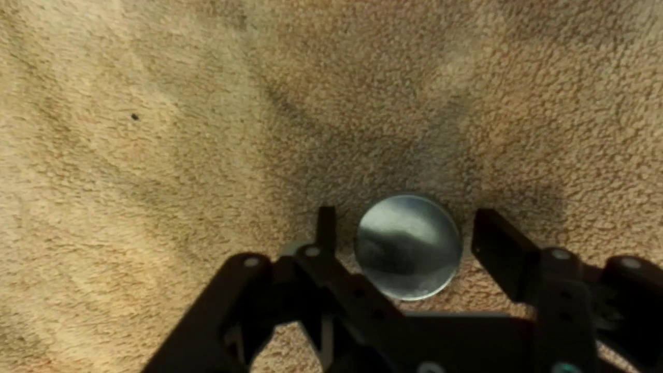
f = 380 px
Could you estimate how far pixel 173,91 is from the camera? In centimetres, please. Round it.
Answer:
17 centimetres
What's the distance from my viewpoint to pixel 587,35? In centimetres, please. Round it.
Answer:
16 centimetres
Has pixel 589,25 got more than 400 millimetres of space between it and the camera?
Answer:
Nope
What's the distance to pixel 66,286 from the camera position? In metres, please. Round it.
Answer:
0.17 metres
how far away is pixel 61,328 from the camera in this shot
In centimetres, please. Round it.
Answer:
17 centimetres
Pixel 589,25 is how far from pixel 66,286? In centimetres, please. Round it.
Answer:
25 centimetres
